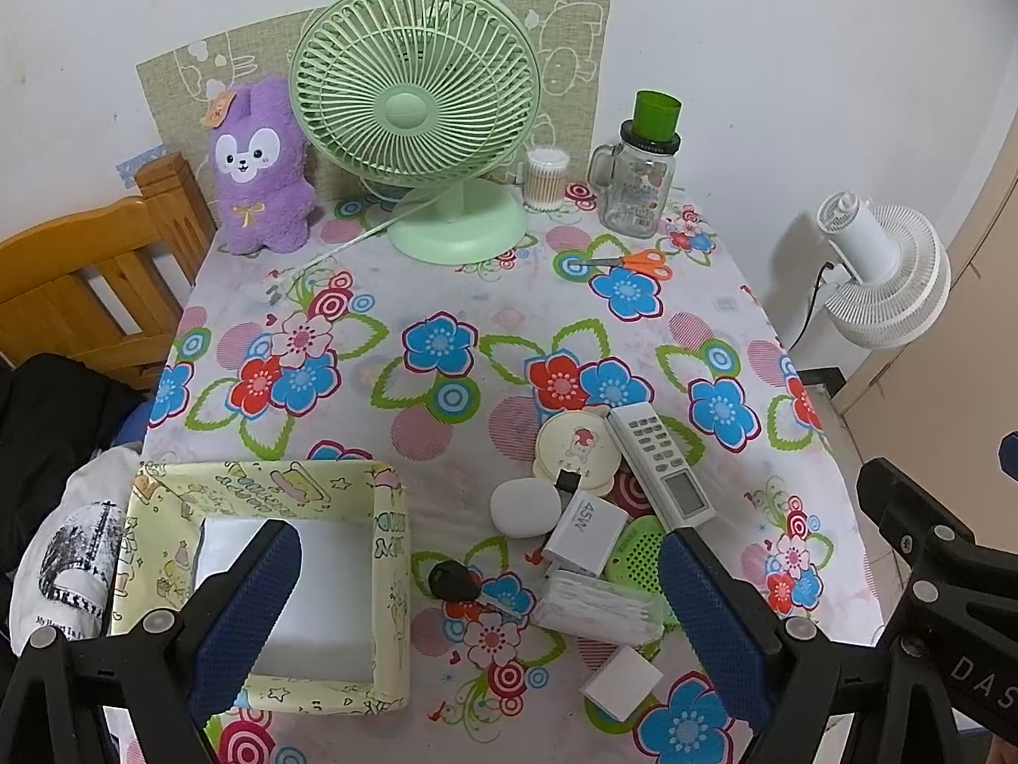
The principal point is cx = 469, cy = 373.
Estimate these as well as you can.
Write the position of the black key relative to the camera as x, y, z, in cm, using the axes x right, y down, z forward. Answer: -1.7, 13.9, 32.9
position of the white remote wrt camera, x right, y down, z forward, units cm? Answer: 14.8, 5.4, 35.7
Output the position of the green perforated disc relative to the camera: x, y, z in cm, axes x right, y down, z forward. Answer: 12.5, 12.3, 33.6
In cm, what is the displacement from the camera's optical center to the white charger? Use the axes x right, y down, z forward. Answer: 8.0, 9.6, 33.1
